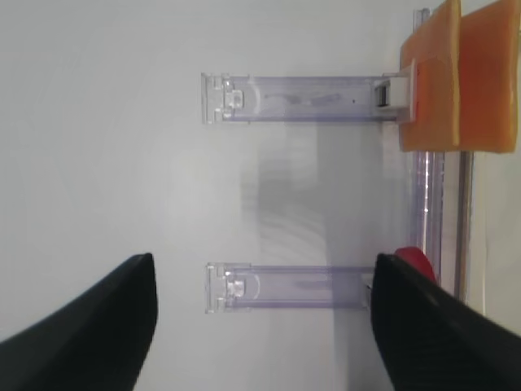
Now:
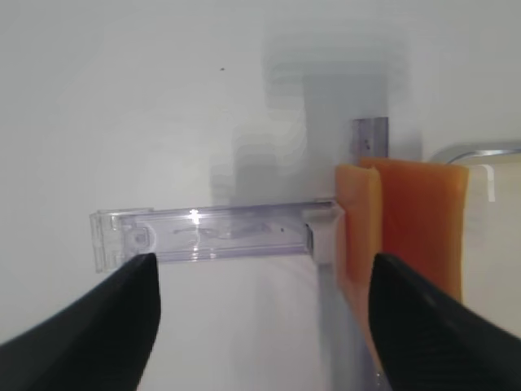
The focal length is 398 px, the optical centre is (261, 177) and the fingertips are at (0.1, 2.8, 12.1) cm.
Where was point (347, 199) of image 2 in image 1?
[418, 56]
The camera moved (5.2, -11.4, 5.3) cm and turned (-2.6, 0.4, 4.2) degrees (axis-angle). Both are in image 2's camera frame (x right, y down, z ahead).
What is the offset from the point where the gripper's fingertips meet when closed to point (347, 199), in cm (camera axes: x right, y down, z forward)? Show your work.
Match in image 1: (418, 56)
Lens distortion: small
Corrected for the turn = (418, 56) rotated by (2.6, -0.4, -4.2) degrees = (407, 25)
Parallax in y = 25 - 199 = -174 px
Pixels from centre = 25 - 177 = -152 px
Depth = (focal length × move down - pixels from centre × move ahead) / parallax = (398 × (-11.4) - (-152) × 5.3) / (-174) = (-4537.2 - (-805.6)) / (-174) = -3731.6 / (-174) = 21.4 cm
Right of the camera = (x - centre x) × depth / focal length = (347 - 261) × 21.4 / 398 = 4.6 cm
Down from the camera = (y - centre y) × depth / focal length = (199 - 177) × 21.4 / 398 = 1.2 cm
Offset = (right, down, depth) - fingertips = (4.6, 1.2, 21.4) - (0.1, 2.8, 12.1) = (4.5, -1.6, 9.3) cm
Between the fingers? no
